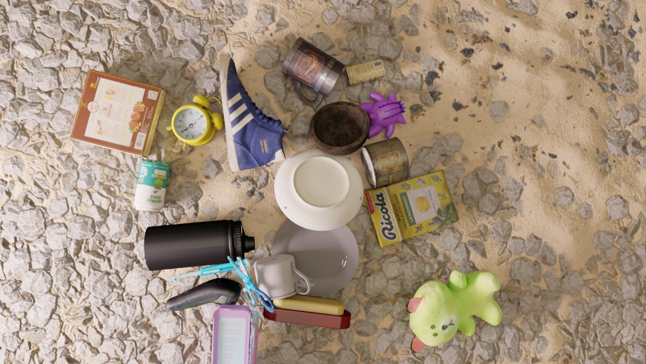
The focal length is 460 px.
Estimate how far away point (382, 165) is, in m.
0.905
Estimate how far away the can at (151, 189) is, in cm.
91.5
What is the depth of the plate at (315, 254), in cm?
94.3
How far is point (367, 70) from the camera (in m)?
0.954
